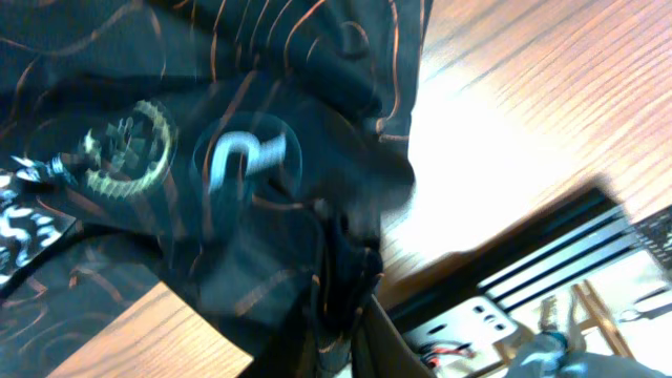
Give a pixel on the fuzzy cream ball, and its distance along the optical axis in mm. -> Fuzzy cream ball not visible.
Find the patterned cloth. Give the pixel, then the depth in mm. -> [210, 158], 181 mm
